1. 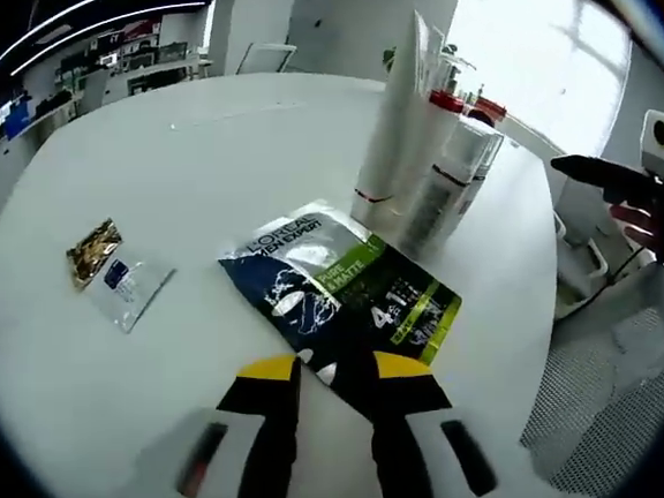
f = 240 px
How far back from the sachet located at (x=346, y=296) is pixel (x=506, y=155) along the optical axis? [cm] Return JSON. {"estimate_cm": 51.4}
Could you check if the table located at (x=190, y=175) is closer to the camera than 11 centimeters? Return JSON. {"estimate": false}
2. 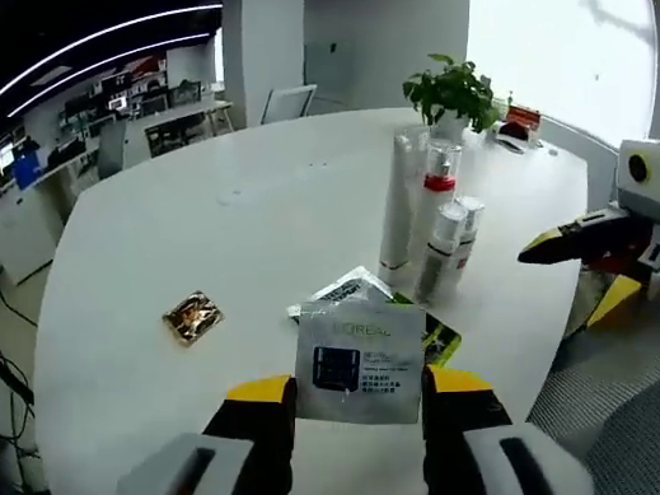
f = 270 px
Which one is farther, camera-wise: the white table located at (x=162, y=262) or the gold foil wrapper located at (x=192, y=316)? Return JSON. {"estimate": "white table"}
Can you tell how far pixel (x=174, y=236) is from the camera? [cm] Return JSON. {"estimate_cm": 42.0}
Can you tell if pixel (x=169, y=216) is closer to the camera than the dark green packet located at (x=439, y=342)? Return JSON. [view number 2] {"estimate": false}
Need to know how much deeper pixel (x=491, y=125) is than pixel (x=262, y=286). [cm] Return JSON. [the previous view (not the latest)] {"estimate_cm": 89.9}
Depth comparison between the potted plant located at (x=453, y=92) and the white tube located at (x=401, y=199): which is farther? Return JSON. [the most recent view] {"estimate": "potted plant"}
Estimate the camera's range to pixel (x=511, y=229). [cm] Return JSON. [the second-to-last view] {"estimate_cm": 28.6}
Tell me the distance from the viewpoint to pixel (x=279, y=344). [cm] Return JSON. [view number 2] {"estimate_cm": 26.4}
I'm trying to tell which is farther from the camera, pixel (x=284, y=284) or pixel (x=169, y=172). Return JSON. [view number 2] {"estimate": "pixel (x=169, y=172)"}
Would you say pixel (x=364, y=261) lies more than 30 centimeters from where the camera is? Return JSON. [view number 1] {"estimate": false}
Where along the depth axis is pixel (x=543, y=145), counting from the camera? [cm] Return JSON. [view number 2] {"estimate_cm": 112.5}
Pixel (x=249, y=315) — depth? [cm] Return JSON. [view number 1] {"estimate_cm": 14.4}
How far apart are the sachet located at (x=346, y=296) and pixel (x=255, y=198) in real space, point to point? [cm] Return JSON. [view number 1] {"estimate_cm": 13.1}
